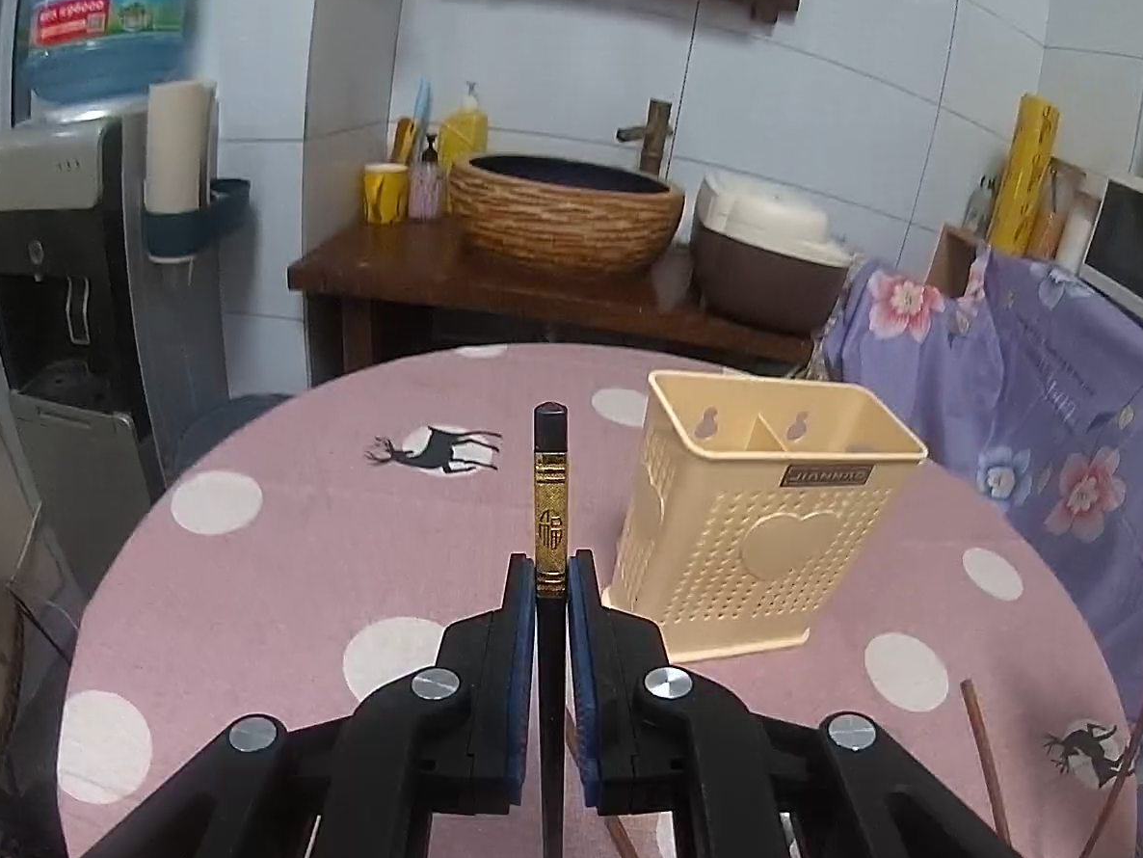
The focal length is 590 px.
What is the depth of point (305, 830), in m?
0.057
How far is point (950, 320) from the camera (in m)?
0.778
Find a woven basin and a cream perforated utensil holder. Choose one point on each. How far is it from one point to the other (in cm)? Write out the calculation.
Woven basin: at (530, 209), depth ≈ 78.1 cm
Cream perforated utensil holder: at (760, 484), depth ≈ 24.6 cm
Difference in the image plane ≈ 33.9 cm
Depth difference = 78.1 - 24.6 = 53.5 cm
Distance = sqrt(difference in the image plane^2 + depth difference^2) = sqrt(33.9^2 + 53.5^2) = 63.3 cm
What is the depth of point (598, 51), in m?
1.010
